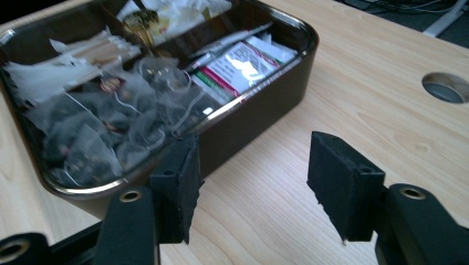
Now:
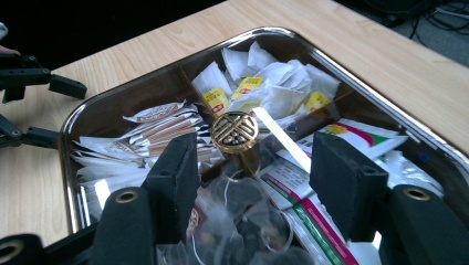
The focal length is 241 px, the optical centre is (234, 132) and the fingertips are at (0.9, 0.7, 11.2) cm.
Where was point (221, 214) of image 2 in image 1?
[138, 80]
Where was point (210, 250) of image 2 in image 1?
[130, 100]
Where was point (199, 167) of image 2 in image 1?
[120, 60]
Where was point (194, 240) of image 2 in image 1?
[116, 95]
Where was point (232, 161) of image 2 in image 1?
[148, 53]
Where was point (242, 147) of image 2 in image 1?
[145, 24]
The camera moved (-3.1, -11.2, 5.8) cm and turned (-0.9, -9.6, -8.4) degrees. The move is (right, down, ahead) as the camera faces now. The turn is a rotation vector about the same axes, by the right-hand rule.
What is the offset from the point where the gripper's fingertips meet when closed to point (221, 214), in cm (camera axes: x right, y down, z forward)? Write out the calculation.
Match in image 1: (138, 80)
Lens distortion: small
With the camera's turn undone = (138, 80) rotated by (0.9, 9.6, 8.4) degrees = (190, 69)
Shift in y = 69 - 214 = -145 px
Pixels from centre = 69 - 132 = -63 px
Depth = (focal length * move down - pixels from centre * move ahead) / shift = (241 * (-11.2) - (-63) * 5.8) / (-145) = (-2699.2 - (-365.4)) / (-145) = -2333.8 / (-145) = 16.1 cm
Right of the camera = (x - centre x) * depth / focal length = (221 - 234) * 16.1 / 241 = -0.9 cm
Down from the camera = (y - centre y) * depth / focal length = (214 - 132) * 16.1 / 241 = 5.5 cm
Offset = (right, down, depth) - fingertips = (-0.9, 5.5, 16.1) - (0.9, 0.7, 11.2) = (-1.8, 4.8, 4.9) cm
Between the fingers? no
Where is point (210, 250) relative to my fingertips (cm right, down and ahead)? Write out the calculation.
Match in image 1: (130, 100)
Lens distortion: small
With the camera's turn undone = (130, 100) rotated by (0.9, 9.6, 8.4) degrees = (180, 87)
Shift in y = 87 - 250 = -163 px
Pixels from centre = 87 - 132 = -45 px
Depth = (focal length * move down - pixels from centre * move ahead) / shift = (241 * (-11.2) - (-45) * 5.8) / (-163) = (-2699.2 - (-261)) / (-163) = -2438.2 / (-163) = 15.0 cm
Right of the camera = (x - centre x) * depth / focal length = (210 - 234) * 15.0 / 241 = -1.5 cm
Down from the camera = (y - centre y) * depth / focal length = (250 - 132) * 15.0 / 241 = 7.3 cm
Offset = (right, down, depth) - fingertips = (-1.5, 7.3, 15.0) - (0.9, 0.7, 11.2) = (-2.4, 6.6, 3.8) cm
Between the fingers? no
